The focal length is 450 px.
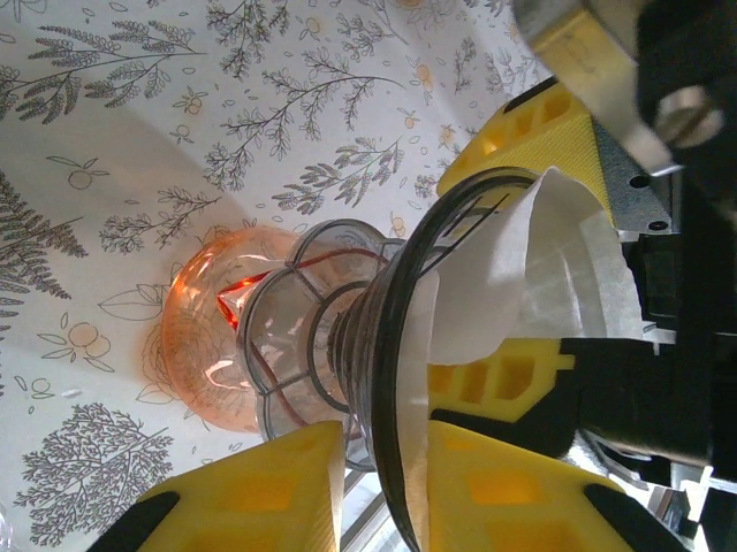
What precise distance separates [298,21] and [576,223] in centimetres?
21.3

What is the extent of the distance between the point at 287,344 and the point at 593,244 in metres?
0.102

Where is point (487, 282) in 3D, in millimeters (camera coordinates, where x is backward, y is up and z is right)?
(-103, -1, 26)

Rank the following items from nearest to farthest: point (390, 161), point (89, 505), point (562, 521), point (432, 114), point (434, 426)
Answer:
point (562, 521), point (434, 426), point (89, 505), point (390, 161), point (432, 114)

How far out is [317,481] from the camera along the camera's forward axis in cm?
6.9

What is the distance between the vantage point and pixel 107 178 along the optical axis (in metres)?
0.198

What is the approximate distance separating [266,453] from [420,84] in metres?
0.308

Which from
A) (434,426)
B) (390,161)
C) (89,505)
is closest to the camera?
(434,426)

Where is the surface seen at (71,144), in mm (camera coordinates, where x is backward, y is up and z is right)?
(-190, 57, -128)

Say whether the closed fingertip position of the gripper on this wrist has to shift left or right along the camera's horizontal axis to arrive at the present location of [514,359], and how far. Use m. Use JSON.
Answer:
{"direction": "right", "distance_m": 0.032}

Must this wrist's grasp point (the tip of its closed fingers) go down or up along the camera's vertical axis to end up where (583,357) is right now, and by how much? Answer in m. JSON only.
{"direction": "up", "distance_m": 0.018}

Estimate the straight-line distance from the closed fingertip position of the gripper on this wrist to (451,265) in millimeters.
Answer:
42

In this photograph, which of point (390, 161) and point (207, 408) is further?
point (390, 161)

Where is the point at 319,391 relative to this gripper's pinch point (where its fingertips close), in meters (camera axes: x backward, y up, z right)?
(-0.059, -0.005, -0.020)

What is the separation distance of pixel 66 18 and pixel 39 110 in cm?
4.2

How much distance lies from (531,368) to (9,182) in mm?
204

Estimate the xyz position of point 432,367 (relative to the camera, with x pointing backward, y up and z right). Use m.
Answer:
(-0.126, -0.025, 0.017)

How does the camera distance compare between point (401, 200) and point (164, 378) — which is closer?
point (164, 378)

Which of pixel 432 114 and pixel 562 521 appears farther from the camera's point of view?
pixel 432 114

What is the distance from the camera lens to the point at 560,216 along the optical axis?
130 millimetres

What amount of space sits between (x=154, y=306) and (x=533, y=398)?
0.180 metres

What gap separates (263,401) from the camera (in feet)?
0.490

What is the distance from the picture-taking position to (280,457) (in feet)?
0.242

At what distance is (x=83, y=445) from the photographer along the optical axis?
0.191m

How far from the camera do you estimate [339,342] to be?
13.3cm

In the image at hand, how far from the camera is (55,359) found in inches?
7.29

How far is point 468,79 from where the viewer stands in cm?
36.0
